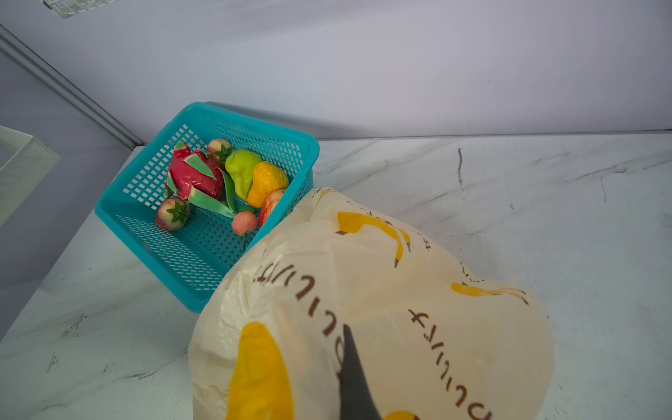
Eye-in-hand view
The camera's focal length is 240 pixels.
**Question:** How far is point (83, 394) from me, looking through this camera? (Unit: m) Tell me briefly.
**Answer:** Along the camera's viewing axis, point (83, 394) is 0.367 metres out.

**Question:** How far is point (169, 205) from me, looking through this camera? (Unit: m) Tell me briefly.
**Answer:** Along the camera's viewing axis, point (169, 205) is 0.438 metres out.

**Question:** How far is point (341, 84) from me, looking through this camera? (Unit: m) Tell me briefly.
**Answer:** Along the camera's viewing axis, point (341, 84) is 0.395 metres out.

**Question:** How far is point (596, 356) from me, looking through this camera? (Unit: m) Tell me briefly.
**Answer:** Along the camera's viewing axis, point (596, 356) is 0.244 metres out.

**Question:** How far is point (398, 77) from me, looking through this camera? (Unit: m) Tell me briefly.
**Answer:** Along the camera's viewing axis, point (398, 77) is 0.365 metres out.

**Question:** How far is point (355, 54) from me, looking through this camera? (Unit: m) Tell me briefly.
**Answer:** Along the camera's viewing axis, point (355, 54) is 0.350 metres out.

